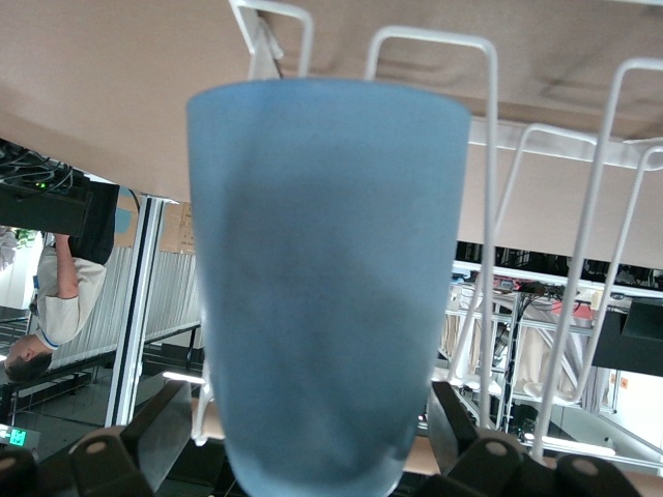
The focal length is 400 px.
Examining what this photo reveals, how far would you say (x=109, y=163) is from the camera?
0.558 metres

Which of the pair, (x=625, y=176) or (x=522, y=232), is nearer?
(x=625, y=176)

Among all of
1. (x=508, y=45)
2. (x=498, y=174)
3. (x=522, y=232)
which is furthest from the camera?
(x=522, y=232)

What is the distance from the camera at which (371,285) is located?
97 millimetres

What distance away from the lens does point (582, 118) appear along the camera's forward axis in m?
0.216

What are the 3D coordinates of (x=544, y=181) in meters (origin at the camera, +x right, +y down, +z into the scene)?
(0.180, -0.061, 0.343)

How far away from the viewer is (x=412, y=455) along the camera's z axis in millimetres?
163

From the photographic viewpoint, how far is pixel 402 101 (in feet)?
0.286

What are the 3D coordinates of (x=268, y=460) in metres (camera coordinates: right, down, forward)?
(-0.018, 0.058, 0.112)

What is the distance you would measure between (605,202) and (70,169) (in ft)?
2.542

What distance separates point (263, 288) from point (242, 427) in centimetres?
4.4

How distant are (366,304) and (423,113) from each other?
0.152ft

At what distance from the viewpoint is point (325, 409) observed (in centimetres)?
10.6

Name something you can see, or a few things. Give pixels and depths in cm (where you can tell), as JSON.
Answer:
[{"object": "white prongs", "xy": [490, 187]}, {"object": "cup", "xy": [320, 281], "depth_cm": 9.5}]

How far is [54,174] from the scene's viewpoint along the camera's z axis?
0.662m

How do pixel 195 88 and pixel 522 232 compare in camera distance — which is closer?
pixel 195 88

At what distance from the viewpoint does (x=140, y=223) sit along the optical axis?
0.912 m

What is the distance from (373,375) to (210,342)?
4.6 cm
